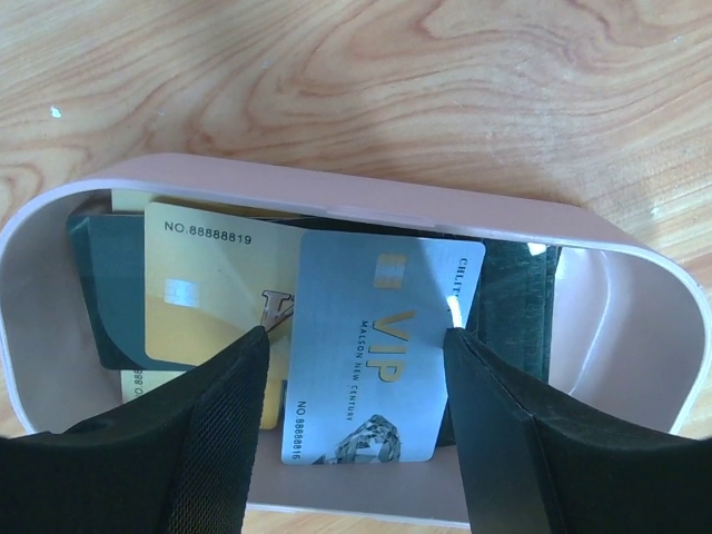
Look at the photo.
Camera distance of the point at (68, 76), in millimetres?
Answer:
Close to 141 mm.
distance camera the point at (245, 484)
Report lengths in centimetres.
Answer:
Around 11 cm.
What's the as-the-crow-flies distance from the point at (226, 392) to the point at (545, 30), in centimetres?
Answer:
Straight line: 13 cm.
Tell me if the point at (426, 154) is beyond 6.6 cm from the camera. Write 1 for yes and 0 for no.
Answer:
1
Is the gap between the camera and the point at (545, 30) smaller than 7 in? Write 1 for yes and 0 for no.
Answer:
1
